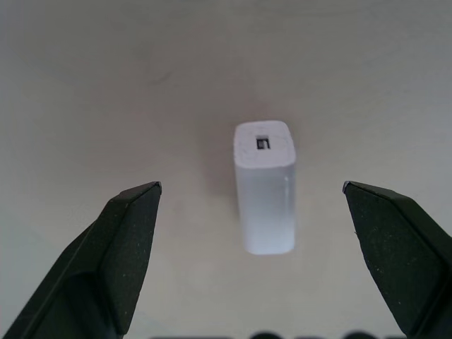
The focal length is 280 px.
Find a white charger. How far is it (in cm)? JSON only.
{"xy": [264, 186], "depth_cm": 10.5}
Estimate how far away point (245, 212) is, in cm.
11.5
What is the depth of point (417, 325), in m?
0.07
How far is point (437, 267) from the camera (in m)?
0.06
